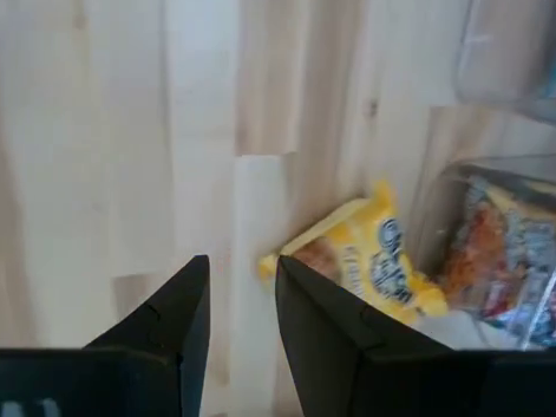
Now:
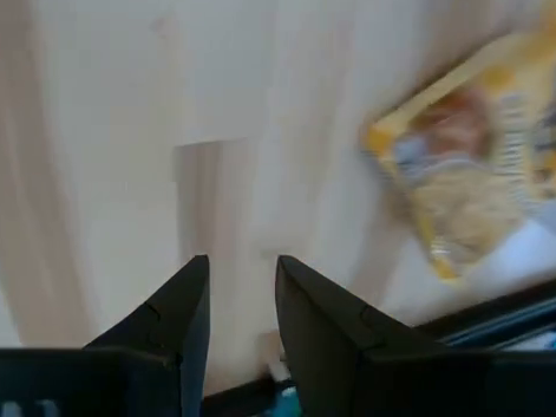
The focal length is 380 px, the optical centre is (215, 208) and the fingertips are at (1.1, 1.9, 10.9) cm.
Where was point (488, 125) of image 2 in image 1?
[336, 267]
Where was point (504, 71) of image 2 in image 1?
[345, 228]
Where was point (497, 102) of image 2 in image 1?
[341, 250]
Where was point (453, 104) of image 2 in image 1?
[314, 250]
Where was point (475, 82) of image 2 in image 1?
[327, 234]
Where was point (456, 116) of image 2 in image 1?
[313, 259]
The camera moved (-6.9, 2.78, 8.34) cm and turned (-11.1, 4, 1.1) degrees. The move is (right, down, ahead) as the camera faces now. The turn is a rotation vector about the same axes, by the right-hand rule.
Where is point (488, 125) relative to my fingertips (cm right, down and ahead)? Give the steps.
Match in image 1: (336, 267)
Lens distortion: small
With the camera's turn undone = (336, 267) rotated by (11.1, -4, -1.1) degrees = (307, 190)
Parallax in x = 307 - 488 = -181 px
Pixels from centre = 307 - 215 = 92 px
Depth = (focal length × move right - pixels from centre × move ahead) / parallax = (380 × (-6.9) - 92 × 8.34) / (-181) = (-2622 - 767.28) / (-181) = -3389.28 / (-181) = 18.7 cm
Right of the camera ≈ 13.6 cm
Down from the camera ≈ -4.1 cm
From the fingertips = (right, down, depth) - fingertips = (13.6, -4.1, 18.7) - (1.1, 1.9, 10.9) = (12.5, -6.0, 7.8) cm
Between the fingers? no
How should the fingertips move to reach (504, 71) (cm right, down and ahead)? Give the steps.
Match in image 1: (345, 228)
Lens distortion: small
With the camera's turn undone = (345, 228) rotated by (11.1, -4, -1.1) degrees = (317, 152)
Parallax in x = 317 - 504 = -187 px
Pixels from centre = 317 - 215 = 102 px
Depth = (focal length × move right - pixels from centre × move ahead) / parallax = (380 × (-6.9) - 102 × 8.34) / (-187) = (-2622 - 850.68) / (-187) = -3472.68 / (-187) = 18.6 cm
Right of the camera ≈ 14.4 cm
Down from the camera ≈ -6.8 cm
From the fingertips = (right, down, depth) - fingertips = (14.4, -6.8, 18.6) - (1.1, 1.9, 10.9) = (13.3, -8.7, 7.7) cm
Between the fingers? no
